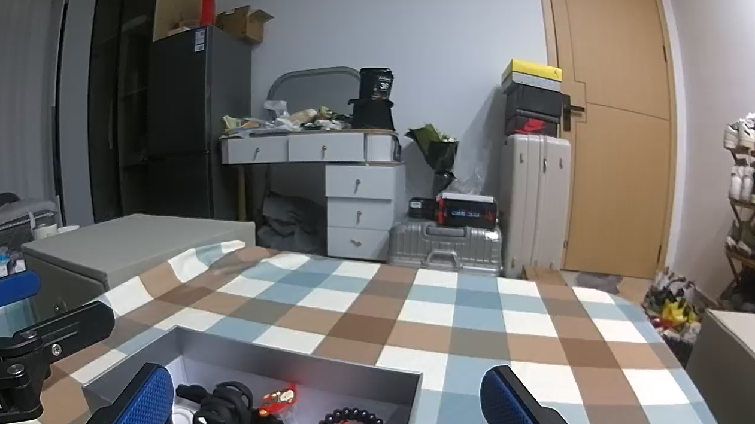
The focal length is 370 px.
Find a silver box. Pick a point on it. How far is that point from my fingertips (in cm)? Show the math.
Where the fingertips would meet: pixel (331, 362), depth ≈ 12.9 cm
Silver box: pixel (417, 243), depth ≈ 146.9 cm
Ahead = object depth - fingertip depth = 146.9 - 12.9 = 134.0 cm
Right of the fingertips ≈ 35.8 cm
Down from the fingertips ≈ -10.4 cm
Total distance = √(ahead² + right² + down²) = √(134.0² + 35.8² + (-10.4)²) = 139.1 cm
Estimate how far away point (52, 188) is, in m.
2.52
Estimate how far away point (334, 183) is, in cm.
177.4
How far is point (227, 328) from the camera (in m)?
0.39
